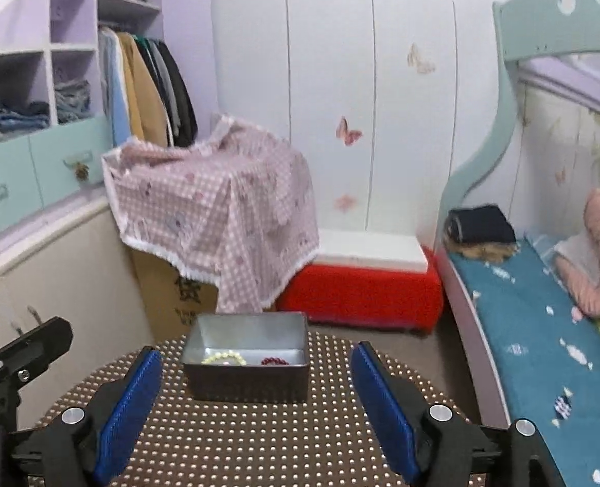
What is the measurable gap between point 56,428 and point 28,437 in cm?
1.3

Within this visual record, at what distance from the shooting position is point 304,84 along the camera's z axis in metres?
1.379

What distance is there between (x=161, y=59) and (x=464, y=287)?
62.28 inches

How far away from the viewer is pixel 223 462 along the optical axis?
0.265m

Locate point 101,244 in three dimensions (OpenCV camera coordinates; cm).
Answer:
(-63.6, -0.8, 88.3)

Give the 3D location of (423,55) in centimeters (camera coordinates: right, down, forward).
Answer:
(60.8, -88.4, 122.5)

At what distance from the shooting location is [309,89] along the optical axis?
1387 millimetres

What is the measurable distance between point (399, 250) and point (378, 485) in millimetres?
1258

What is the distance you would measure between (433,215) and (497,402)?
1048 mm

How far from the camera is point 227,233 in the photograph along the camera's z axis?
850 mm

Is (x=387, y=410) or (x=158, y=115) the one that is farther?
(x=158, y=115)

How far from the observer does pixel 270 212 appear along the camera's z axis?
42.74 inches

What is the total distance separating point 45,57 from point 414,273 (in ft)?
5.317

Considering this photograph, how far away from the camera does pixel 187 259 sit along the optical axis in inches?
34.70

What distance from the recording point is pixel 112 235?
3.083 ft

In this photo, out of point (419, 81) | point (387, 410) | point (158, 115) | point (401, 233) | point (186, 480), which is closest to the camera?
point (387, 410)

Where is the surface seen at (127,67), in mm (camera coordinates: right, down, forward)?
(-617, -694, 943)

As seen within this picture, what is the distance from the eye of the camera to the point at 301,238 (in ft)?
4.505

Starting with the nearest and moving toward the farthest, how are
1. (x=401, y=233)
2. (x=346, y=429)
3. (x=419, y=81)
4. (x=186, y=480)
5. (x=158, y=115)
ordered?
(x=186, y=480) < (x=346, y=429) < (x=158, y=115) < (x=419, y=81) < (x=401, y=233)

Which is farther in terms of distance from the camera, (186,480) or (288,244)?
(288,244)

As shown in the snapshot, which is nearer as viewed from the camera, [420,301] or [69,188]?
[69,188]

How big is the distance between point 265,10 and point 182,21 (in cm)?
40.6

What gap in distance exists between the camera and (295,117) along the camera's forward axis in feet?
4.767
